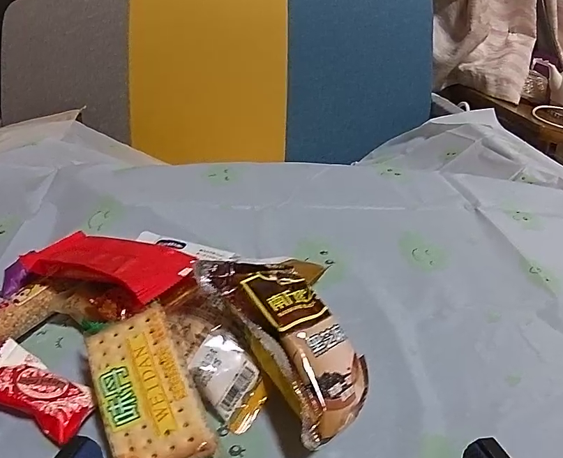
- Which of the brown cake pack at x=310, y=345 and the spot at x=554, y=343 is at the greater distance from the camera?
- The spot at x=554, y=343
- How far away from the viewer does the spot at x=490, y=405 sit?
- Approximately 22.6 cm
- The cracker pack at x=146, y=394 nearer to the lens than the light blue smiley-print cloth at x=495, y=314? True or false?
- True
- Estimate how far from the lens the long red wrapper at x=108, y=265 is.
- Approximately 24.3 cm
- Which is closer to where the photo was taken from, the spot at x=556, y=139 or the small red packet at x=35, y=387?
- The small red packet at x=35, y=387
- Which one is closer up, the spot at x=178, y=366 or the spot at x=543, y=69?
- The spot at x=178, y=366
